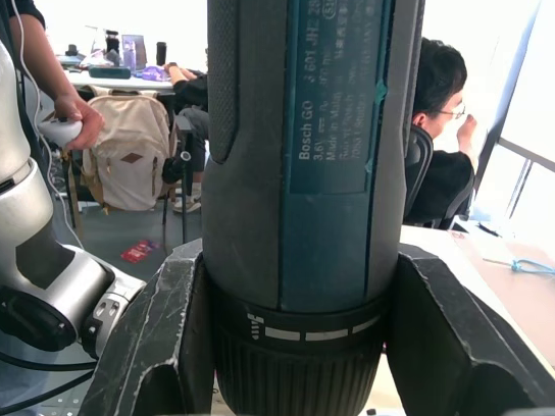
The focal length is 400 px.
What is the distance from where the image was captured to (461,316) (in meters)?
0.063

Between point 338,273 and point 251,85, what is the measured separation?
34 mm

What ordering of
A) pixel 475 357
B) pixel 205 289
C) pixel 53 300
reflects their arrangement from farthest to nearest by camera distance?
pixel 53 300
pixel 205 289
pixel 475 357

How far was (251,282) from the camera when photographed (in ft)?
0.229

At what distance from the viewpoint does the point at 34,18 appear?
2.334ft

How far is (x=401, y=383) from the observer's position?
8.1 centimetres

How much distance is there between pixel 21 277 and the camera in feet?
0.894

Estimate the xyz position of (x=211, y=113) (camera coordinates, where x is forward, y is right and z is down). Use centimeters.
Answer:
(6.7, -1.1, -1.6)

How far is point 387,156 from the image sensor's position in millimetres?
65

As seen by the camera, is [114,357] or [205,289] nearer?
[114,357]

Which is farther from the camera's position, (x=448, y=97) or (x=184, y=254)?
(x=448, y=97)

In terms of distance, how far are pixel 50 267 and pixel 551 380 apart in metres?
0.304

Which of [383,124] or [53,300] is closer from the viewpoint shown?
[383,124]

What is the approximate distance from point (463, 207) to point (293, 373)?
111.0cm

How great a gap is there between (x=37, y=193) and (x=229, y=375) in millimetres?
246

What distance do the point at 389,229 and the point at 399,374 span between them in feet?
0.106

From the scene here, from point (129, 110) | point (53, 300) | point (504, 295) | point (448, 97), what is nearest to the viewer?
point (53, 300)

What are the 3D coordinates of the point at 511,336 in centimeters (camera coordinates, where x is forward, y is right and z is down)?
(6.1, 3.5, 2.0)

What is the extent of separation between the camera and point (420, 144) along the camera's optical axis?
2.984 feet

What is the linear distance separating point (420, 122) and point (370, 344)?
92.8 centimetres

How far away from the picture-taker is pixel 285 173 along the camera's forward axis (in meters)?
0.062

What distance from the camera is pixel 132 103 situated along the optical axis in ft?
3.883

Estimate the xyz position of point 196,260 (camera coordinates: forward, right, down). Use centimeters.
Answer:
(8.0, -1.6, 1.0)
